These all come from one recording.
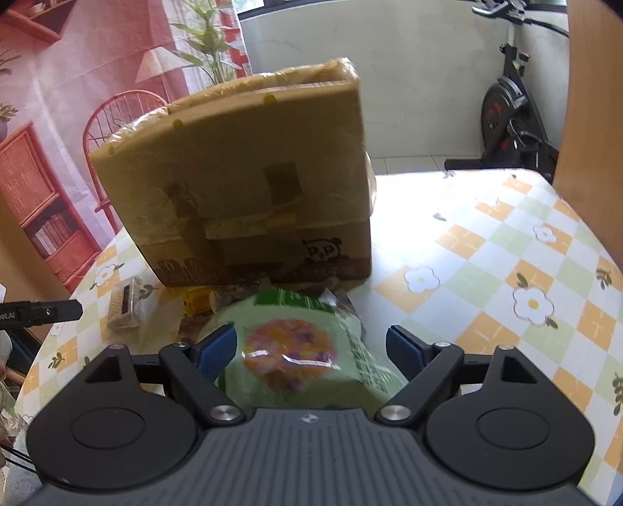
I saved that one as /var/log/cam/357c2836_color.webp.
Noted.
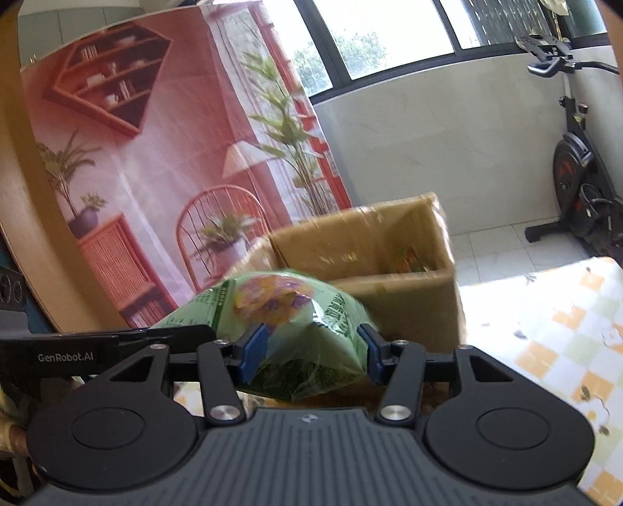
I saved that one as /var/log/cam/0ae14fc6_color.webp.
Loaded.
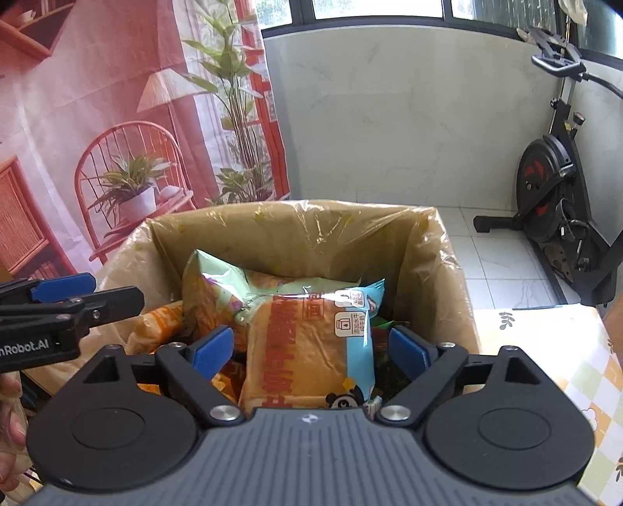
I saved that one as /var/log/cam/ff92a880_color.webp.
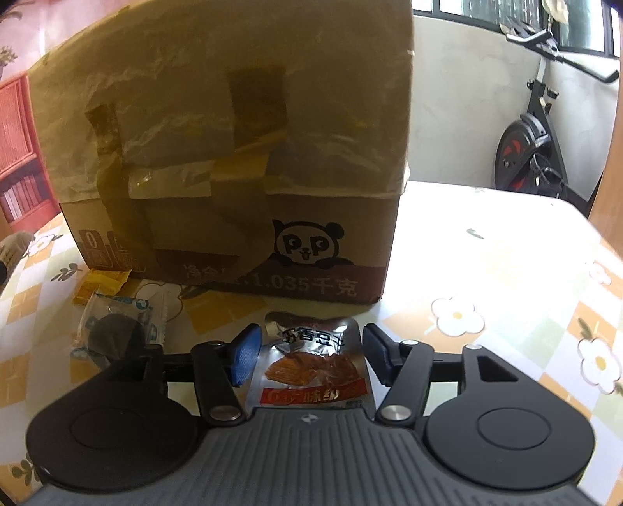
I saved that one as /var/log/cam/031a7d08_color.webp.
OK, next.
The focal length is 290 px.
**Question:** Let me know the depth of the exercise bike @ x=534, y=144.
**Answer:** 83.9cm

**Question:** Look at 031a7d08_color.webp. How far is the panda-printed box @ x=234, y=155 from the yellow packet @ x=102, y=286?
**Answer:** 17.8cm

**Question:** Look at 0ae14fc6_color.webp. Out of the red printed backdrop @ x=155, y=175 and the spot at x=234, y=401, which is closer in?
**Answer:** The spot at x=234, y=401

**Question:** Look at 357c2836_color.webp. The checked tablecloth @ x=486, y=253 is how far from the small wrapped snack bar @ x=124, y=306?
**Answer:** 48.7cm

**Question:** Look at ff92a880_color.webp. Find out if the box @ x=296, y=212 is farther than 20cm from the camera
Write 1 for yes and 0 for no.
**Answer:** 1

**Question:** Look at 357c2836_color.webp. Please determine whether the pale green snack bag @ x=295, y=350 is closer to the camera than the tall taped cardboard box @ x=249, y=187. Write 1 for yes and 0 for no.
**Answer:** 1

